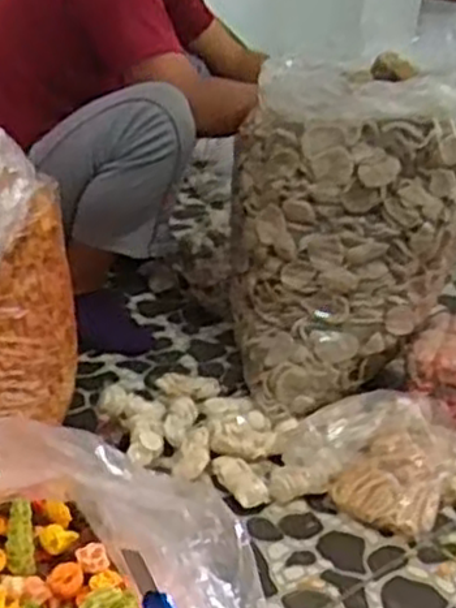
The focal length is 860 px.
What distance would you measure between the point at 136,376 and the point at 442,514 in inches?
21.55

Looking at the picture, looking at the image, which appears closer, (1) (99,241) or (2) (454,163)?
(2) (454,163)

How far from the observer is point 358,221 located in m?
1.262

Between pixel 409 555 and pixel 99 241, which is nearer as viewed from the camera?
pixel 409 555

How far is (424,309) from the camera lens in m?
1.339

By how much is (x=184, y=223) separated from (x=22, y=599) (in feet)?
4.853

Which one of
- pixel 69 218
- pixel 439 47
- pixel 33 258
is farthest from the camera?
pixel 439 47

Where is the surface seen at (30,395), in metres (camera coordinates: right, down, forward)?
(-0.254, 0.118, 1.102)

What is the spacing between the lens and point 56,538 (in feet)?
2.148

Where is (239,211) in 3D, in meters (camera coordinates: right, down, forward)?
(0.017, -0.143, 1.376)

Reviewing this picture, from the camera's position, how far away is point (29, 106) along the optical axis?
142.7 centimetres

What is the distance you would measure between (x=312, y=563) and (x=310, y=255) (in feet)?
1.469

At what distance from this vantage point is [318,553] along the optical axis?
110.8 centimetres

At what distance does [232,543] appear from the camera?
0.614 meters

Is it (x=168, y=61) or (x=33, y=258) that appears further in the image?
(x=168, y=61)

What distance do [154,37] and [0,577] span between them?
3.194 ft

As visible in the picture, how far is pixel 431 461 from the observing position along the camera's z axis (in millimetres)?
1198

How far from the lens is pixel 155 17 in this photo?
4.492 ft

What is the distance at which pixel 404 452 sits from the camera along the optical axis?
46.78 inches

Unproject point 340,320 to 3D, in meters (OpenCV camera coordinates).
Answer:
(0.169, 0.026, 1.305)

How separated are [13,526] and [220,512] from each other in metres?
0.162

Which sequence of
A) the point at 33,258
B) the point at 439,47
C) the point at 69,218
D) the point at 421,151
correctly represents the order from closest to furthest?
the point at 33,258 → the point at 421,151 → the point at 69,218 → the point at 439,47

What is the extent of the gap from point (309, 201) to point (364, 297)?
0.166m
